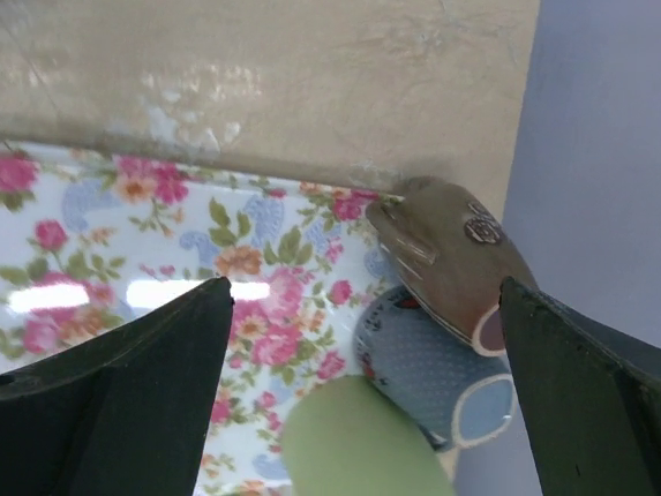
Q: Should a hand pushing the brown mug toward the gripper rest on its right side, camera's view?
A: yes
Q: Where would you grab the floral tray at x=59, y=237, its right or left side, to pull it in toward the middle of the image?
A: right
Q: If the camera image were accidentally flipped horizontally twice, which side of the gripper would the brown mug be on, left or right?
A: right
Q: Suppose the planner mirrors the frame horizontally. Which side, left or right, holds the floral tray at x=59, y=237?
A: right
